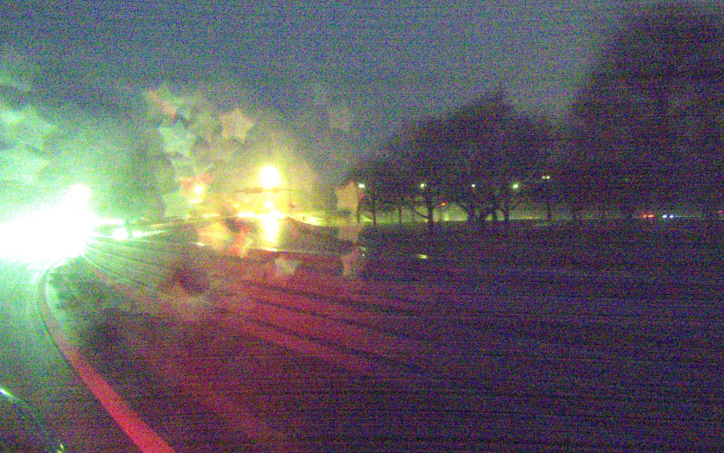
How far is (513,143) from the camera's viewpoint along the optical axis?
2936cm

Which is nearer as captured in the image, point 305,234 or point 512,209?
point 305,234

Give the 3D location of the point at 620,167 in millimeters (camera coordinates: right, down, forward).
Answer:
(10783, -2375, 17153)

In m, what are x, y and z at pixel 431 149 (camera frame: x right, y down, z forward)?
(4.99, -5.35, 29.52)

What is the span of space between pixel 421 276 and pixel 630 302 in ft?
19.2

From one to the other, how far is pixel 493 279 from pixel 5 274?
1451 centimetres

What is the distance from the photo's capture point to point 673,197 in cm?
1880

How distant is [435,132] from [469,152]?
2962mm

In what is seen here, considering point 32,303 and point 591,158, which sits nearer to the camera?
point 32,303

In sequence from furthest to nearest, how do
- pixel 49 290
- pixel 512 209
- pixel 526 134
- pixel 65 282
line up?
pixel 512 209 > pixel 526 134 > pixel 65 282 > pixel 49 290

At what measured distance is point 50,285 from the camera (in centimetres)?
1083

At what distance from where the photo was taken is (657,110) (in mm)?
15707

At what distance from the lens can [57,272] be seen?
13.8 m

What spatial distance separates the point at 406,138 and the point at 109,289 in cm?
3624

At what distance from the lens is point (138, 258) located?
6079 mm

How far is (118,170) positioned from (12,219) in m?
32.4

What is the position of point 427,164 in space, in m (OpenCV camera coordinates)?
(4.89, -4.45, 30.78)

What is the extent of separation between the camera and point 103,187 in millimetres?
70417

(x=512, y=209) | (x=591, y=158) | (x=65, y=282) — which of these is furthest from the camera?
(x=512, y=209)

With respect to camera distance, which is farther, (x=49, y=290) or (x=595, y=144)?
(x=595, y=144)

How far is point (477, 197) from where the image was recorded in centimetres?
3322

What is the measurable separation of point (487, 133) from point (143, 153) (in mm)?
69948

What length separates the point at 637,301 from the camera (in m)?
11.2
